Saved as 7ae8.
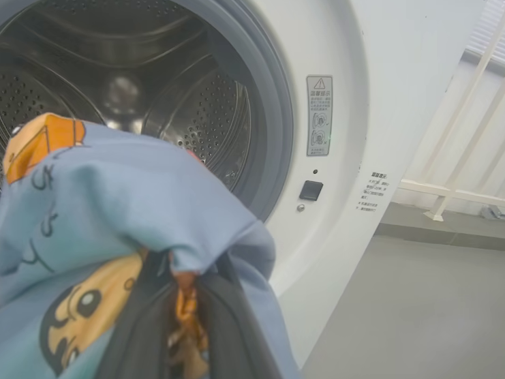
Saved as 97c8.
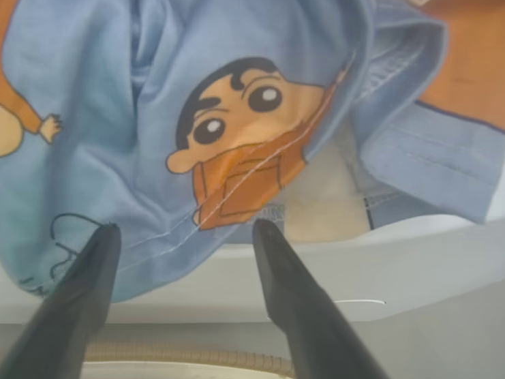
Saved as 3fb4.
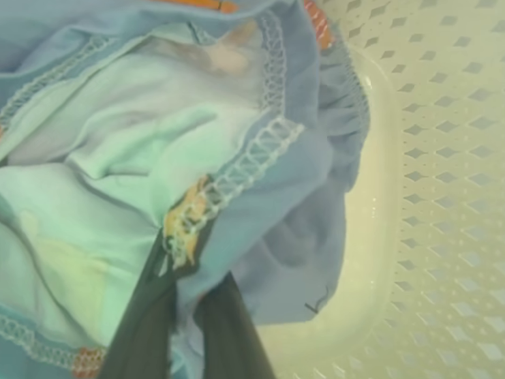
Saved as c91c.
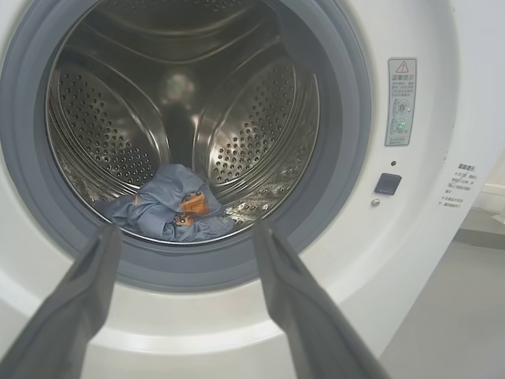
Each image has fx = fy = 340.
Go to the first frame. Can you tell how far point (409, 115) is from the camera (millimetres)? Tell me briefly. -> The camera is 344 millimeters from point (409, 115).
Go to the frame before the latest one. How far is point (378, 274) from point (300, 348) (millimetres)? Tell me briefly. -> Roughly 67 millimeters.
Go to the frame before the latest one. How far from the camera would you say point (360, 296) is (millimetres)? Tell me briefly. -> Around 226 millimeters.
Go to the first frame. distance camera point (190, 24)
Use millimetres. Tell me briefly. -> Close to 284 millimeters.
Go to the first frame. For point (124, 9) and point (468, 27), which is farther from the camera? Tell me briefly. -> The more distant is point (468, 27).
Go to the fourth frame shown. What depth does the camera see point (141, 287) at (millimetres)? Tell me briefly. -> Somewhere near 348 millimeters.
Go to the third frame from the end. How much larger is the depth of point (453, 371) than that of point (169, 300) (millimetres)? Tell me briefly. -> Depth difference is 203 millimeters.
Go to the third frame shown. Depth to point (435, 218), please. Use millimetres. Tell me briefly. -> I'd estimate 201 millimeters.
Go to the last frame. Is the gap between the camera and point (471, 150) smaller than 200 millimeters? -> nope
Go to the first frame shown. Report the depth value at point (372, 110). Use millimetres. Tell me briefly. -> That's 328 millimeters.
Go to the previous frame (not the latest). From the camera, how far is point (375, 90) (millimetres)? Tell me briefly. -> It's 195 millimeters away.
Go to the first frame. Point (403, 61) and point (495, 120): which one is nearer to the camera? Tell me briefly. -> That would be point (403, 61).
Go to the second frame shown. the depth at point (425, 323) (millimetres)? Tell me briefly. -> I'd estimate 477 millimeters.
